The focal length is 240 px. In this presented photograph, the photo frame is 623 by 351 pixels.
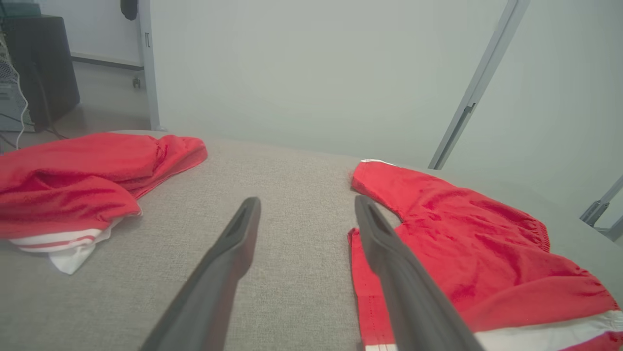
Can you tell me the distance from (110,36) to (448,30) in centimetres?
270.0

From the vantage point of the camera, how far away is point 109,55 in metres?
2.137

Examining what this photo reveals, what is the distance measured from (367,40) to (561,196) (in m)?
1.160

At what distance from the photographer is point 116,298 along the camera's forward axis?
0.185 metres

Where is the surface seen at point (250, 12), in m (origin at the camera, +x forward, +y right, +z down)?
(0.621, -0.155, -0.409)

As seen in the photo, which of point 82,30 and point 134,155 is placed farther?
point 82,30

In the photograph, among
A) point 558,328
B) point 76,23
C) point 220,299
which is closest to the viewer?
point 220,299

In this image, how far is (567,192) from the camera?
3.379 feet

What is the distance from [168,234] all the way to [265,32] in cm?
59.5

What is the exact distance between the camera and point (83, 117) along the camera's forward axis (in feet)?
4.475

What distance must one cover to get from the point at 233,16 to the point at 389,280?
0.736m

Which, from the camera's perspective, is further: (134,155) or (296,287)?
(134,155)

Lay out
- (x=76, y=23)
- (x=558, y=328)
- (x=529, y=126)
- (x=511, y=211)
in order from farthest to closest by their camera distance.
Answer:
(x=76, y=23) > (x=529, y=126) > (x=511, y=211) > (x=558, y=328)

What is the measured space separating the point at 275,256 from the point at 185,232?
3.80 inches

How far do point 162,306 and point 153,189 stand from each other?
153 millimetres

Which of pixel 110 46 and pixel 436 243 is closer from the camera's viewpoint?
pixel 436 243

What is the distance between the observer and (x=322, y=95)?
0.741 metres

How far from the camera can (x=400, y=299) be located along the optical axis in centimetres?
6.4

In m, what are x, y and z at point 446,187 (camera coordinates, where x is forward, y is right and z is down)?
(0.409, 0.233, 0.031)

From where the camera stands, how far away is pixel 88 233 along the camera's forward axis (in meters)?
0.204

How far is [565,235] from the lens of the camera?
1.416ft

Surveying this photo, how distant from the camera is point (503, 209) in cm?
37.6

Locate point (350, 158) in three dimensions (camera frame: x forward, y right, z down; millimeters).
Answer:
(507, 86, -23)
